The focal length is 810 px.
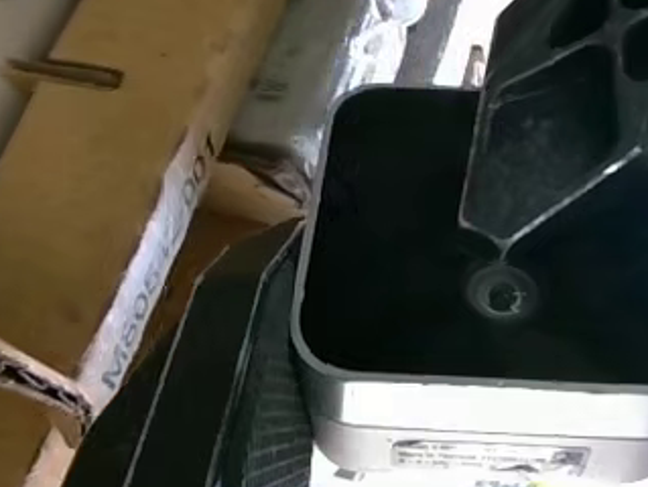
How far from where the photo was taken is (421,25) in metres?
0.217

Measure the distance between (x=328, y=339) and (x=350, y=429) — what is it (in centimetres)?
1.0

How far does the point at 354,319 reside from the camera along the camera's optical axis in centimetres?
8.1

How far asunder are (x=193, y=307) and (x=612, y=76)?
0.164ft

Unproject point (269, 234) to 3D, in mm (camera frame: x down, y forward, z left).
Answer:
(-1, 93, 6)

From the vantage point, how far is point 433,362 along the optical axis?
3.09 inches

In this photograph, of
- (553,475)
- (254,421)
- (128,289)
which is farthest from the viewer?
(128,289)

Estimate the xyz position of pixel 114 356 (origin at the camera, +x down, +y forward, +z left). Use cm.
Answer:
(1.7, 12.8, 3.1)

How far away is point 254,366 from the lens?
0.070m

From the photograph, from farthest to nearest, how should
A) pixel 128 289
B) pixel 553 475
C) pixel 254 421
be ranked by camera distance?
pixel 128 289
pixel 553 475
pixel 254 421

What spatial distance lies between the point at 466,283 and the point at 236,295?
2.3 cm

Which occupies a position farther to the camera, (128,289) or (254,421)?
(128,289)

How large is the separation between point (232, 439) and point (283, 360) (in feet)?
0.050

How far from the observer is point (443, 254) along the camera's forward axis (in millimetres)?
83

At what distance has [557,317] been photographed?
3.10 inches

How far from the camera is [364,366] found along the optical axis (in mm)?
80

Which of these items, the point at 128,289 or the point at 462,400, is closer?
the point at 462,400

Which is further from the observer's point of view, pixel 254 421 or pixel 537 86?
pixel 537 86

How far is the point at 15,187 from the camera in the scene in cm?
14.3

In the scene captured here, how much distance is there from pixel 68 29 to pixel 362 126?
0.085 meters

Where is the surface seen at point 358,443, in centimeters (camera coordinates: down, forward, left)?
(2.1, 8.6, -0.4)

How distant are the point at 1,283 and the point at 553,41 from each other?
0.307 feet

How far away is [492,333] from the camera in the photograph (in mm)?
79
